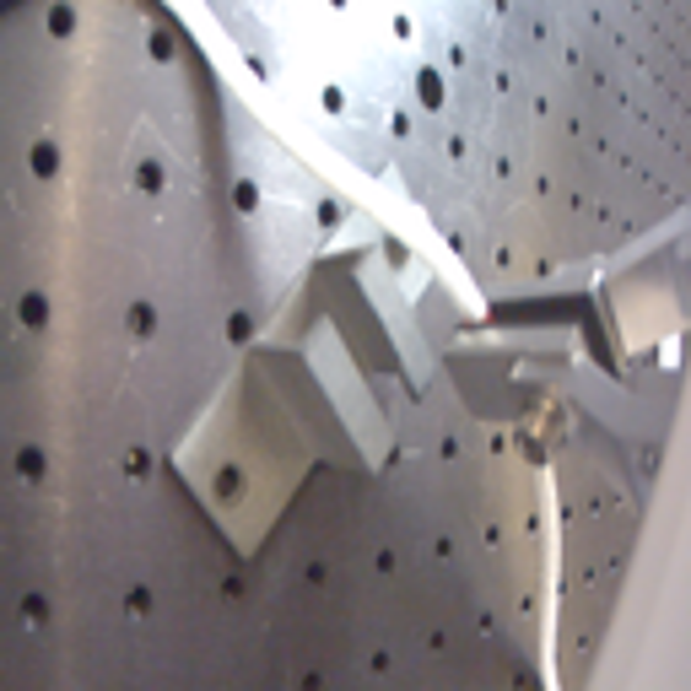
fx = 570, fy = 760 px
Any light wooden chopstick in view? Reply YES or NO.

NO.

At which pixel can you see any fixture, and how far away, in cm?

(337, 364), 11.8 cm

